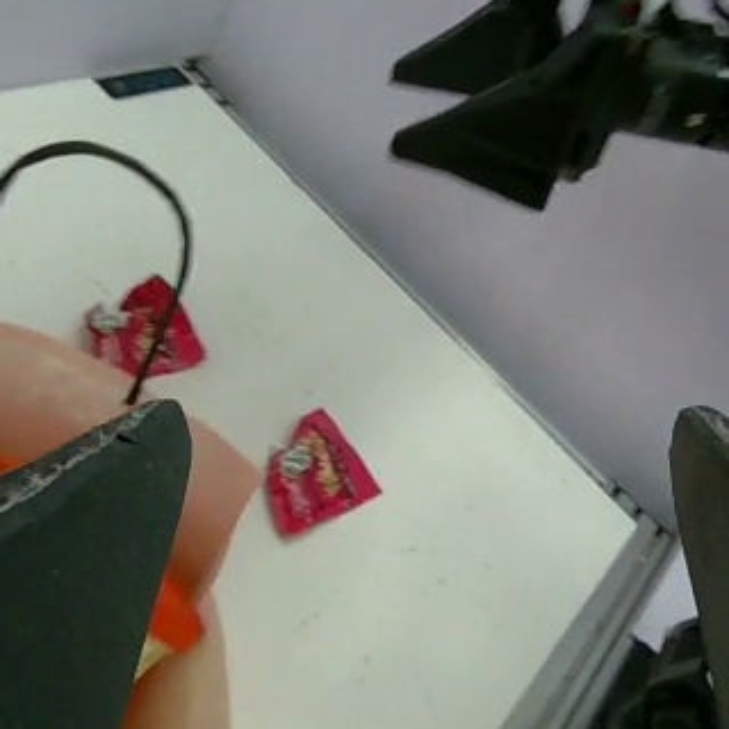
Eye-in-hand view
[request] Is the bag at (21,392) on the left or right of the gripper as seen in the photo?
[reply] Left.
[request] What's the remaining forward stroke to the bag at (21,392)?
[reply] 132 mm.
